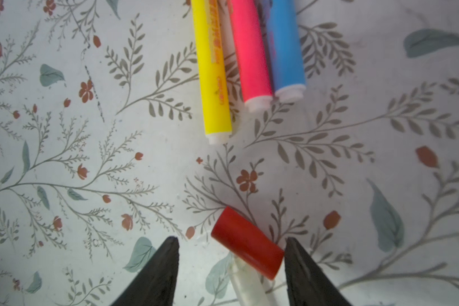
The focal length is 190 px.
Operator: Does a band rising from the image's bottom edge touch the short red tubular plastic cap at pixel 248,241 before it touches the yellow plastic pen at pixel 215,65?
Robot: yes
Operator: Scanning upward from the bottom edge of the image, which of the translucent plastic cap at pixel 251,289 or the blue plastic pen at pixel 284,36 do you hit first?
Robot: the translucent plastic cap
